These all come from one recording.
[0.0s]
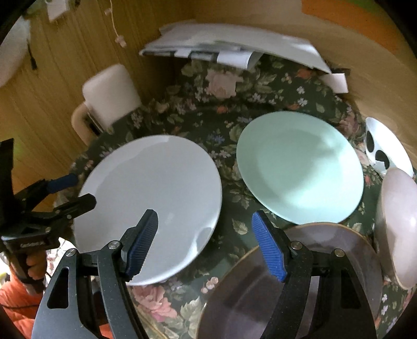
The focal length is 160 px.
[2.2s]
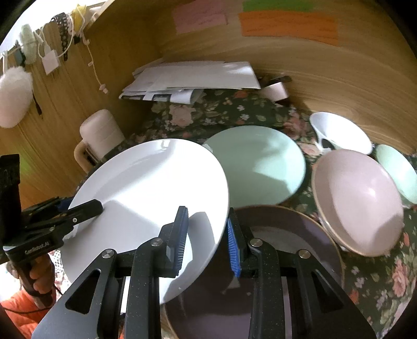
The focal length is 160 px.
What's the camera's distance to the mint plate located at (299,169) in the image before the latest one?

Its depth is about 17.8 cm.

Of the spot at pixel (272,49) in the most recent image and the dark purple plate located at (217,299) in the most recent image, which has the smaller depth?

Pretty sure it's the dark purple plate located at (217,299) in the most recent image.

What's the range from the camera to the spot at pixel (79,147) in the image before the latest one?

Roughly 23.4 cm from the viewpoint.

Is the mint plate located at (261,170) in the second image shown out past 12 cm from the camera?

Yes.

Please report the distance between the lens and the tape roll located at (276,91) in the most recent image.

24.8 cm or so.

